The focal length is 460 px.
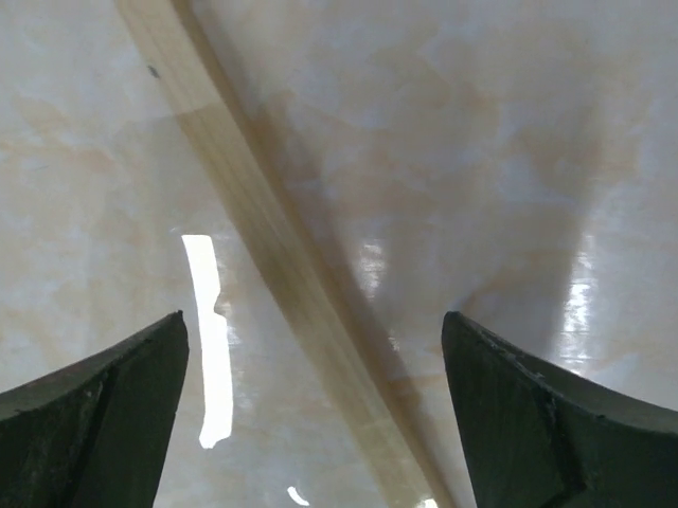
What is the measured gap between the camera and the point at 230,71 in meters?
0.152

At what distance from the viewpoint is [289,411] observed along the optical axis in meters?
0.180

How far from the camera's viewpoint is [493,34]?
0.128 m

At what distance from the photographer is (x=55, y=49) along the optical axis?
16.9 cm

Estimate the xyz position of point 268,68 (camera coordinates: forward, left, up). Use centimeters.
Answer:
(14.8, 2.3, 6.0)

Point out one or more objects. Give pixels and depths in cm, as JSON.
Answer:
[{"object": "rail", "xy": [270, 228], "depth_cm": 16.2}]

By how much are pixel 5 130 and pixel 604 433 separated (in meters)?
0.227

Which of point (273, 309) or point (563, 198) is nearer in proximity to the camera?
point (563, 198)

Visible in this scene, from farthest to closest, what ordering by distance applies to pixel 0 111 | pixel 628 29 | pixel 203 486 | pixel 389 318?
pixel 203 486 > pixel 0 111 > pixel 389 318 > pixel 628 29

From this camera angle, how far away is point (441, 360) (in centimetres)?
15.7

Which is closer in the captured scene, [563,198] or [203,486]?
[563,198]

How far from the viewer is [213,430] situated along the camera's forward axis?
0.639 ft

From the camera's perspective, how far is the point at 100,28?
0.529 feet

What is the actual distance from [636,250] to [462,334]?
55 mm

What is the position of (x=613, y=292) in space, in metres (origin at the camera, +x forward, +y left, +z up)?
(0.136, -0.081, -0.011)

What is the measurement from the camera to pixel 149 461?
4.38 inches

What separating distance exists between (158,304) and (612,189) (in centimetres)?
16.6

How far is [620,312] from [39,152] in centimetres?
22.0
